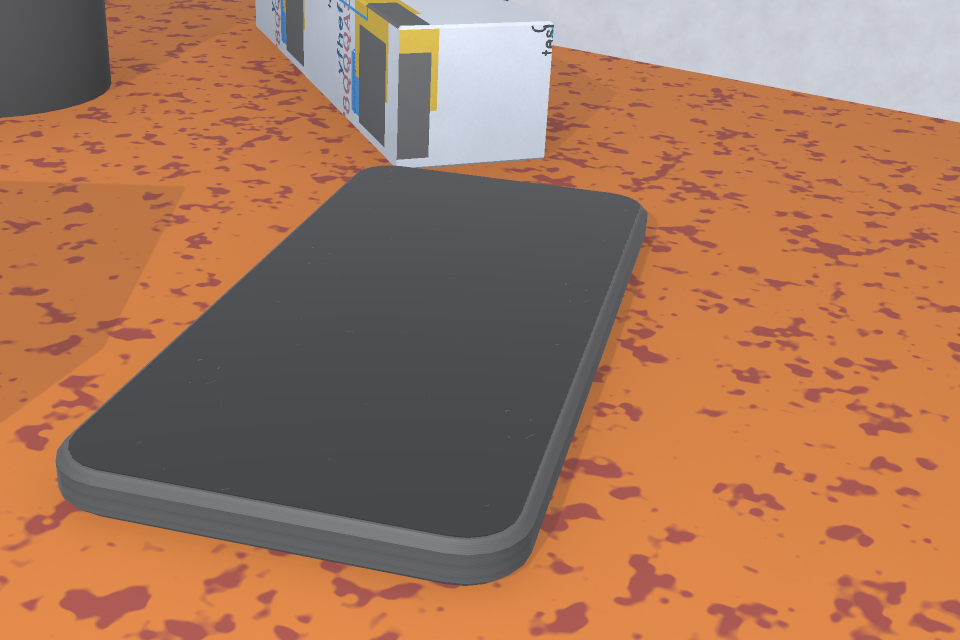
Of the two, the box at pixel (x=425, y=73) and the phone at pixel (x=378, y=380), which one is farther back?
the box
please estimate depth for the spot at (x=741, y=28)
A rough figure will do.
roughly 2821 millimeters
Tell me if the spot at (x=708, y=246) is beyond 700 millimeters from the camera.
no
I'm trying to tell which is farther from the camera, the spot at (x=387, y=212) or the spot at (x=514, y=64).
the spot at (x=514, y=64)
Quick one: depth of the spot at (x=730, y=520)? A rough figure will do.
roughly 195 millimeters
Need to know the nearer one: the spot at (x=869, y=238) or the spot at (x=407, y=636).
the spot at (x=407, y=636)
